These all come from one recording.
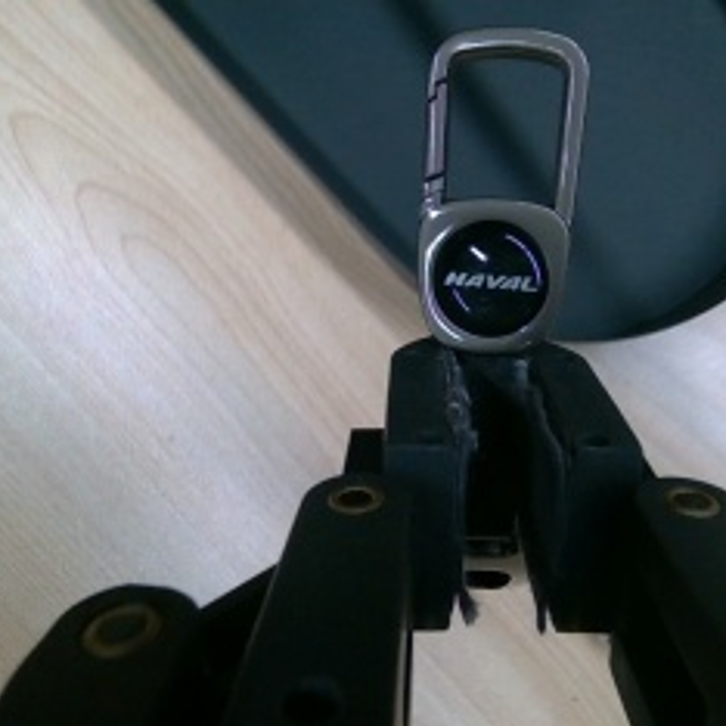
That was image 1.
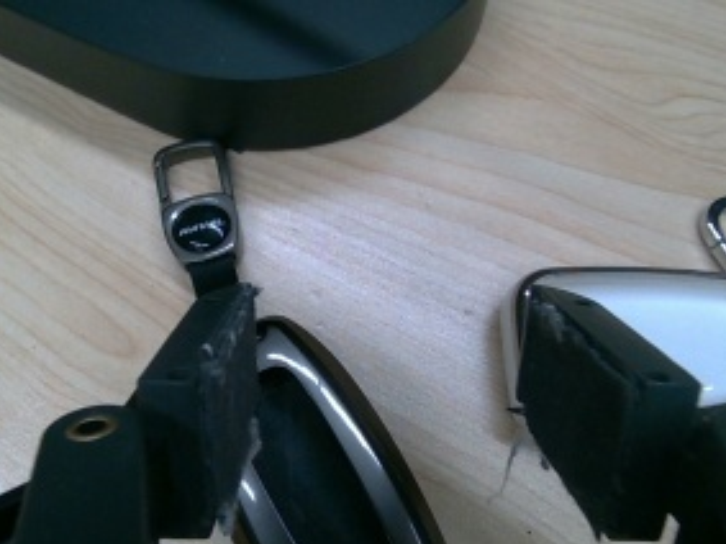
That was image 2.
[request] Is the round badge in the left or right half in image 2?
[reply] left
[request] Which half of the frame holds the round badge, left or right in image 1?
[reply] right
